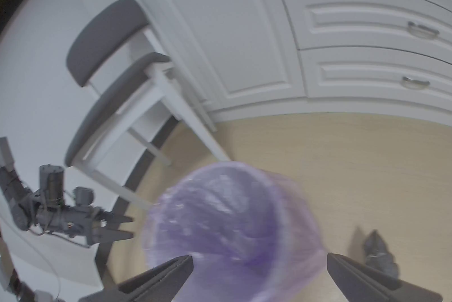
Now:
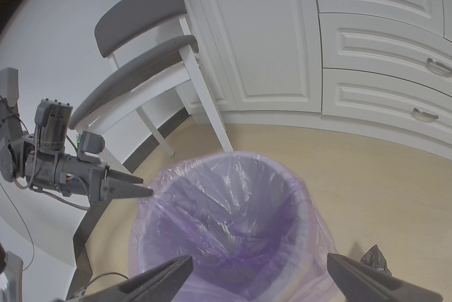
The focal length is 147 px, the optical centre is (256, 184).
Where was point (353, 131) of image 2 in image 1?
[343, 108]
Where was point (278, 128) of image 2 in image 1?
[266, 119]
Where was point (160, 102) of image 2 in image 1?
[147, 116]
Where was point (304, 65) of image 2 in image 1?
[280, 51]
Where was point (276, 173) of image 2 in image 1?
[257, 182]
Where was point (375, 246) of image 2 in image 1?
[375, 231]
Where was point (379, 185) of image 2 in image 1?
[376, 163]
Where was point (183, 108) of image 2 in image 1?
[171, 116]
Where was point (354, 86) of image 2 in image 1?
[336, 63]
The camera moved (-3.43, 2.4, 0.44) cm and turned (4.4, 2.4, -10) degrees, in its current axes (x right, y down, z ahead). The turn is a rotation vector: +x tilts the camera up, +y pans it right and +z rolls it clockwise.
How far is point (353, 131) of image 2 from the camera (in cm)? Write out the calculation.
In image 1: (343, 108)
Lens distortion: too large to triangulate
Depth by eye ~ 52.3 cm
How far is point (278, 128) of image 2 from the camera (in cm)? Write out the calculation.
In image 1: (266, 119)
Lens distortion: small
Corrected for the turn = (266, 119) rotated by (-4.4, -2.4, 10) degrees = (269, 134)
Parallax in x = 269 - 278 = -9 px, too small to triangulate
Depth by eye ~ 67.1 cm
